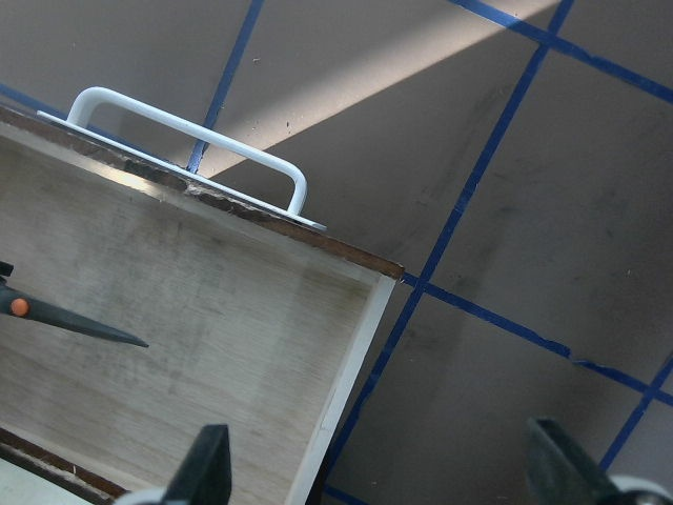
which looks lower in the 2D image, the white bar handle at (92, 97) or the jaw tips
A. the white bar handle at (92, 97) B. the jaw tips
B

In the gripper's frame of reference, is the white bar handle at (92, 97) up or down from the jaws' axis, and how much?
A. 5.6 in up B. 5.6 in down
A

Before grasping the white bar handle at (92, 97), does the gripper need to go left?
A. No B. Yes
B

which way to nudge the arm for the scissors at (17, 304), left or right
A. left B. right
A

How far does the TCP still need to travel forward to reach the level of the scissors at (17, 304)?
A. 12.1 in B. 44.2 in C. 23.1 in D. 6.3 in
D

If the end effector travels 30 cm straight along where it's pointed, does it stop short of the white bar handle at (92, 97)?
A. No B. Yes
A

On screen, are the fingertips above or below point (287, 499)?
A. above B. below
A

